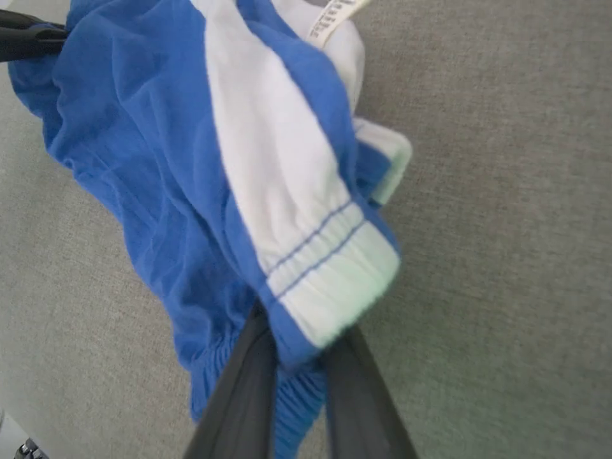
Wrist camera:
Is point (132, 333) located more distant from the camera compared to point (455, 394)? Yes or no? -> Yes.
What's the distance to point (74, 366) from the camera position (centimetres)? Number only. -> 20.4
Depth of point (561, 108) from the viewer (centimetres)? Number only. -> 13.0
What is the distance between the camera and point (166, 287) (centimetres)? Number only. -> 15.3
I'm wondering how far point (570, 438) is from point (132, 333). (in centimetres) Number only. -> 21.3
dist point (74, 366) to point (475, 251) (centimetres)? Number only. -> 25.1
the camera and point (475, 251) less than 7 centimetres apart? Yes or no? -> No.
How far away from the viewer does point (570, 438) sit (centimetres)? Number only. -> 10.8
